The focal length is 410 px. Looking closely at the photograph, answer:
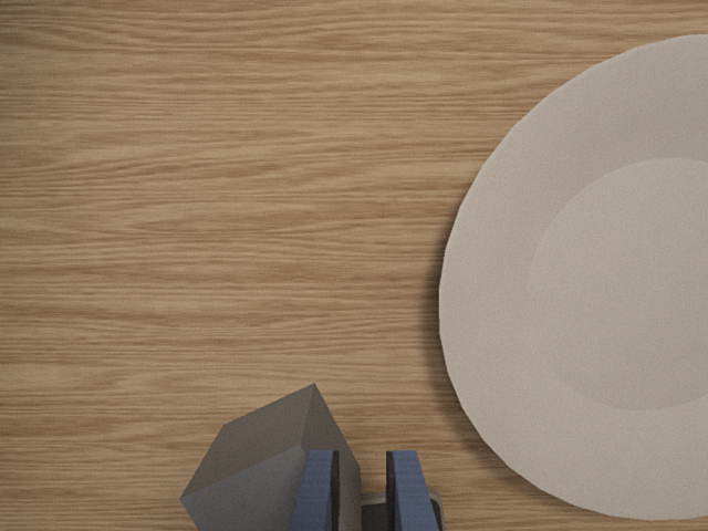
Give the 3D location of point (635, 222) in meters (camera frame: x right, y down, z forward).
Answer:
(0.144, -0.022, 0.210)

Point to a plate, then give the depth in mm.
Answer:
[593,288], 216 mm

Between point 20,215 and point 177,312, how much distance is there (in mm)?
95

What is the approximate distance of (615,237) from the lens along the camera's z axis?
21.1 centimetres

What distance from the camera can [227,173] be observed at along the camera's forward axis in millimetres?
212

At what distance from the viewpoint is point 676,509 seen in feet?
0.703

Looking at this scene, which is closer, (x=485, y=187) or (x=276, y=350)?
(x=485, y=187)

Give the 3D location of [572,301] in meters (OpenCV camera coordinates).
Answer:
(0.115, 0.019, 0.217)

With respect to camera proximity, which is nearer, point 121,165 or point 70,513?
point 121,165

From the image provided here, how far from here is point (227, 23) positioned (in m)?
0.200

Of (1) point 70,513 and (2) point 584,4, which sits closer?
(2) point 584,4

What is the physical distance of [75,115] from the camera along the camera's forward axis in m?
0.208

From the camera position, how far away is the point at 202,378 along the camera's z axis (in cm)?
23.0

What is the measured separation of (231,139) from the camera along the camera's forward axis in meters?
0.209

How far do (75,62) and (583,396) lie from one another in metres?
0.316

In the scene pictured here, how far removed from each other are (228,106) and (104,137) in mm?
66

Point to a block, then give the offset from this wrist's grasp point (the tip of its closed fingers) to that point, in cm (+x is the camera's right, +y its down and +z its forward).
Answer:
[270, 467], offset (-3.9, 0.3, 1.4)

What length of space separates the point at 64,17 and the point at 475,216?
221mm

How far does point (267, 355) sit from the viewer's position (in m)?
0.228
